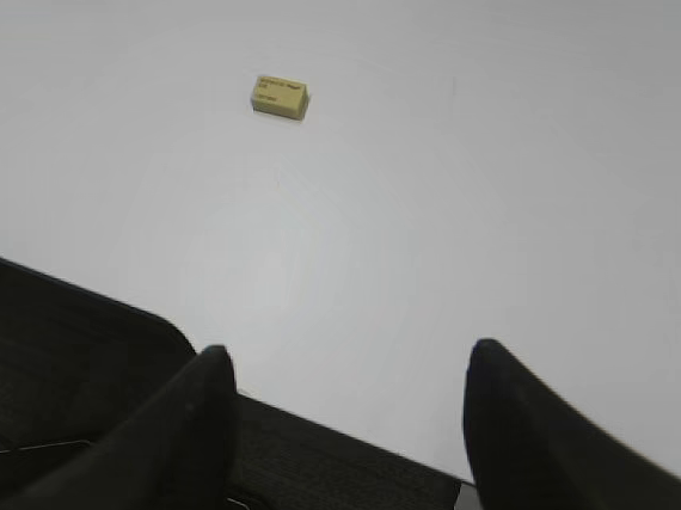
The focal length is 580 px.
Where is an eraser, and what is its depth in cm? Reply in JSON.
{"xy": [276, 96], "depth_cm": 37.1}
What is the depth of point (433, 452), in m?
0.30
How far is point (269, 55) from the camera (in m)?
0.40
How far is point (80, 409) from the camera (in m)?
0.94
